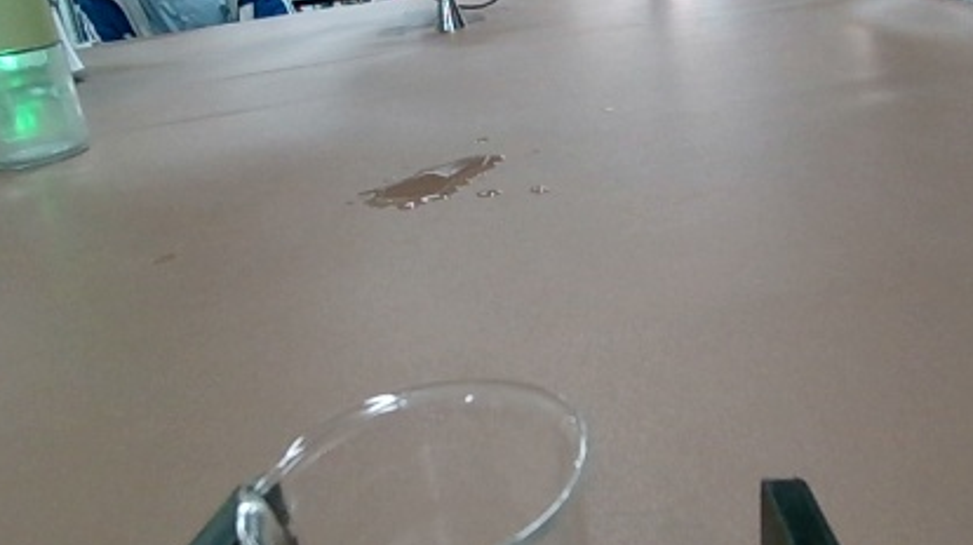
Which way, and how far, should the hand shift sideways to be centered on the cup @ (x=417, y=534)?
0.024 metres left
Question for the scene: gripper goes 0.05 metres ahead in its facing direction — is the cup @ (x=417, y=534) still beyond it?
No
